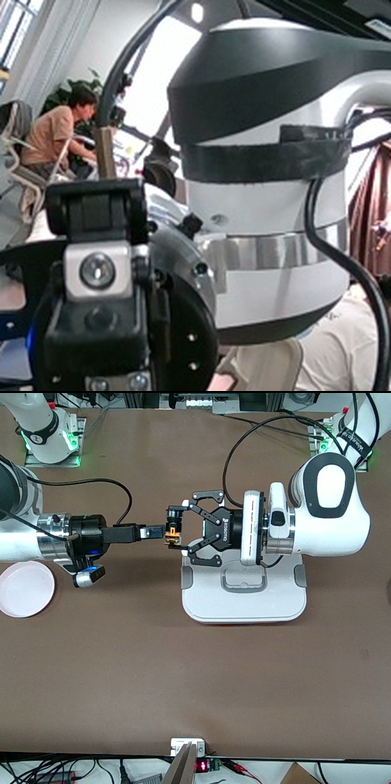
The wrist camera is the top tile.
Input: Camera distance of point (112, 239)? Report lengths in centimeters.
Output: 22.4 cm.
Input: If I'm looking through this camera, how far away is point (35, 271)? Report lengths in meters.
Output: 0.261 m.
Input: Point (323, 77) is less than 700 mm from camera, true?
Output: Yes.
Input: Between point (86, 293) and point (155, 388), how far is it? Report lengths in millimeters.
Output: 45 mm.
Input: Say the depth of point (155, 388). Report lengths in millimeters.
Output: 232 mm.
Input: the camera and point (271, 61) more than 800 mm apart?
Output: No.
